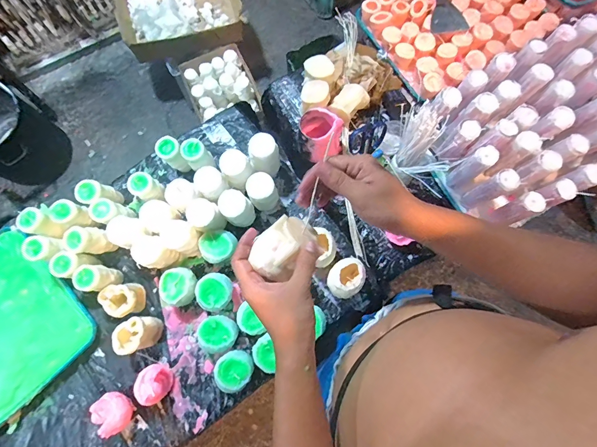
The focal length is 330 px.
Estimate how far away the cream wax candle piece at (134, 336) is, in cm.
67.9
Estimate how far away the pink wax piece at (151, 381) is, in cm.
66.0
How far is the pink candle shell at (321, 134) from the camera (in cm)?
75.3
